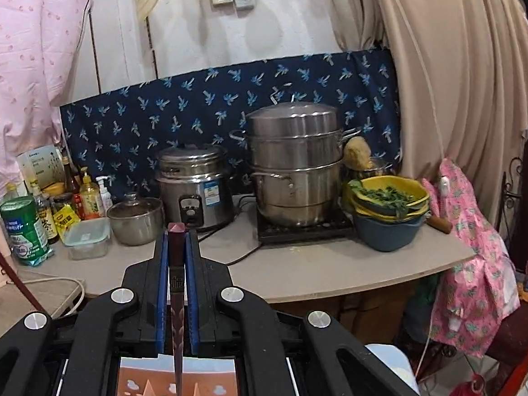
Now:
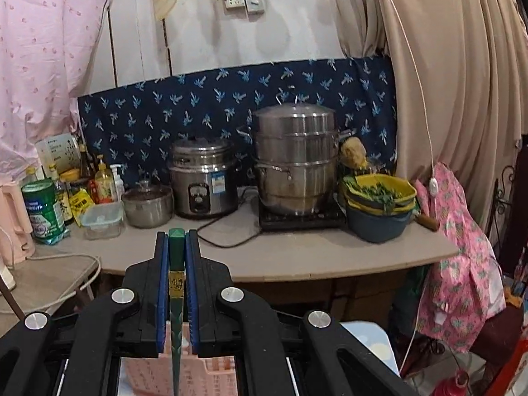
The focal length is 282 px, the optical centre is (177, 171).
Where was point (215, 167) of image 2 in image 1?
[208, 176]
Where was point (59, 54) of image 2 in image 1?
[37, 61]
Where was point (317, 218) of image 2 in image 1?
[321, 228]
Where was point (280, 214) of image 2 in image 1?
[281, 225]
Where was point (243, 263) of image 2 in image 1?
[243, 283]
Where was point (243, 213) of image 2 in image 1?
[240, 225]
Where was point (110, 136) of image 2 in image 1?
[95, 146]
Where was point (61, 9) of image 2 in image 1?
[38, 14]
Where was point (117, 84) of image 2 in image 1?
[101, 90]
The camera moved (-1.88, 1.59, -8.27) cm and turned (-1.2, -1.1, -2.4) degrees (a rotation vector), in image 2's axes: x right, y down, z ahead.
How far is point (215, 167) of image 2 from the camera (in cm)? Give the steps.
Match in image 1: (208, 176)
Lens distortion: small
Corrected for the turn = (208, 176) rotated by (1.2, 1.1, 2.4) degrees = (213, 172)
Shift in y = 172 − 167 = 5 px, too small to triangulate
Depth by eye ≈ 93.6 cm
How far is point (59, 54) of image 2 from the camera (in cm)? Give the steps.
Match in image 1: (37, 61)
Lens distortion: too large to triangulate
Depth by eye ≈ 104.5 cm
